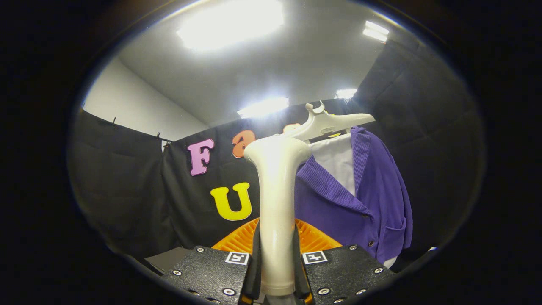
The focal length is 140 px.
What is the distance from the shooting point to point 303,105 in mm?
1212

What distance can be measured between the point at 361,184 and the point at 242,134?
0.966 metres

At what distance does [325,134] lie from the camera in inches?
15.38

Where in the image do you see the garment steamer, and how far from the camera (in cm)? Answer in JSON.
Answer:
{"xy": [277, 199], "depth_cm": 11.7}

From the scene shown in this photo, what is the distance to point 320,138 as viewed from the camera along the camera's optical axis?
15.62 inches

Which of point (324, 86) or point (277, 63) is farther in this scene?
point (324, 86)

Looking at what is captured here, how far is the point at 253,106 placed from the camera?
9.555 ft

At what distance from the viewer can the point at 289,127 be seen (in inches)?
42.76

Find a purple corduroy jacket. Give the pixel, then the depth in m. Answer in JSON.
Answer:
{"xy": [360, 199], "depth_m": 0.292}

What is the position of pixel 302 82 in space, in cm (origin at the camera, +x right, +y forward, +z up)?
(53.8, 233.5, 170.3)

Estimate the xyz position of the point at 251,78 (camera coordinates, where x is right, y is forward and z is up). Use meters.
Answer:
(-0.399, 1.956, 1.543)

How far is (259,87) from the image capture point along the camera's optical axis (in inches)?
88.77

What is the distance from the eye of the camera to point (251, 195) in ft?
2.931

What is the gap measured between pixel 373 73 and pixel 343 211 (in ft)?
3.437

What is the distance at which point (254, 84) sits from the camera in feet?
7.022

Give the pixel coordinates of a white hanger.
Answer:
(328,120)

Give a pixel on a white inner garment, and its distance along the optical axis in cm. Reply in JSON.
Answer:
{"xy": [337, 163], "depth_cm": 35.2}

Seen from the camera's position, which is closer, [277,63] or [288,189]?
[288,189]

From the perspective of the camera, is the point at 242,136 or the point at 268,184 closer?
the point at 268,184

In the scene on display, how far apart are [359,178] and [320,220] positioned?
156 millimetres

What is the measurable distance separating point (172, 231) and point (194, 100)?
7.793 feet
